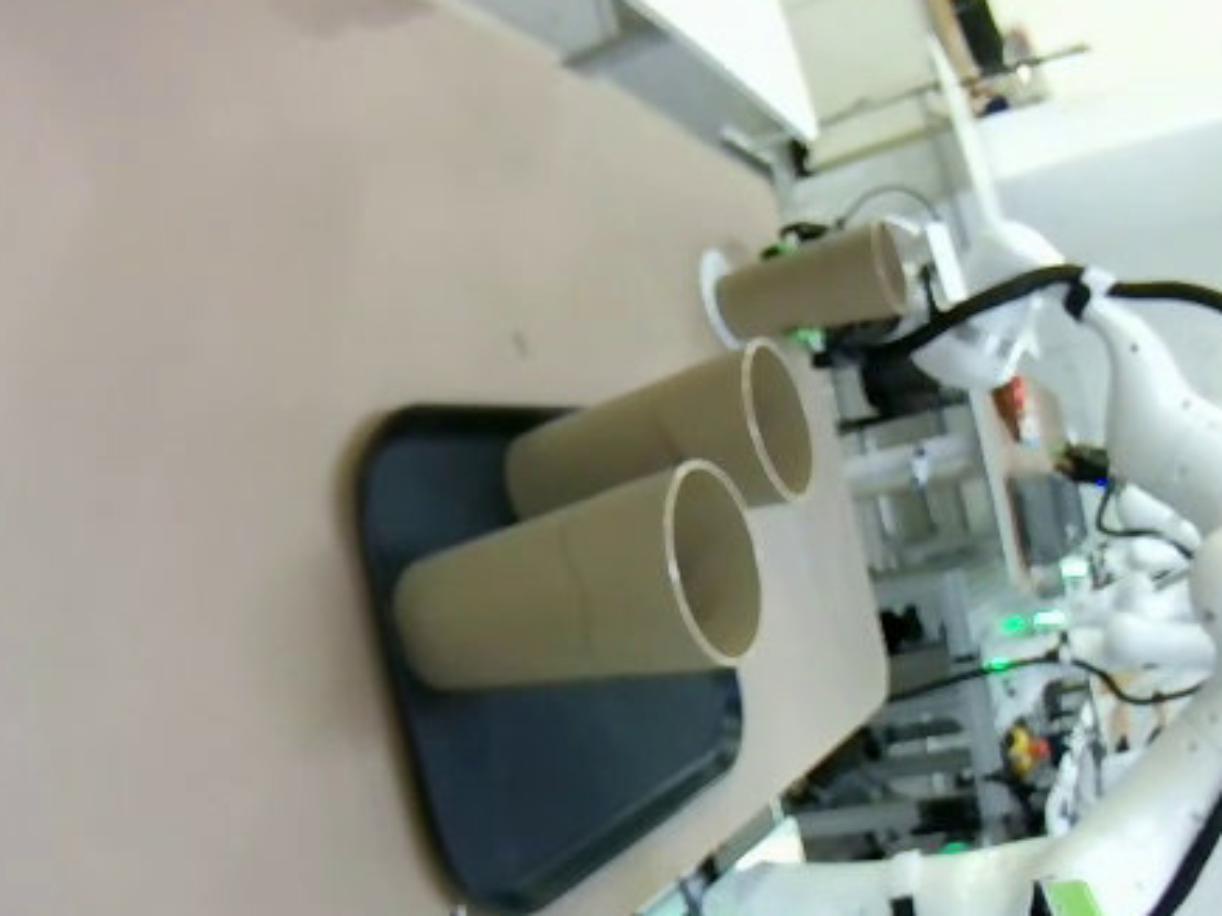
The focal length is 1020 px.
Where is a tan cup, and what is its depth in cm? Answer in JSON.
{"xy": [633, 580], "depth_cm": 39.2}
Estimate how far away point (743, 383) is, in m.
0.50
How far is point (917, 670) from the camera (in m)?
2.50
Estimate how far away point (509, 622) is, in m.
0.43
